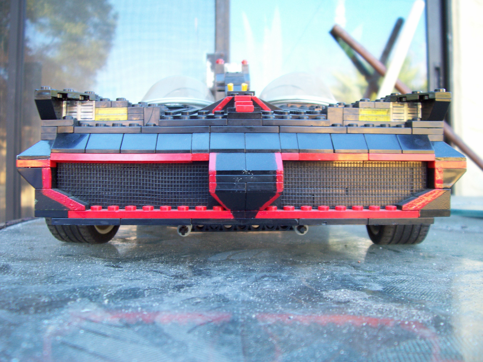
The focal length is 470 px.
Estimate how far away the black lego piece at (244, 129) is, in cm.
22.8
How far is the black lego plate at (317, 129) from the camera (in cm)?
22.9
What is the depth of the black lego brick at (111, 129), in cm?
22.6
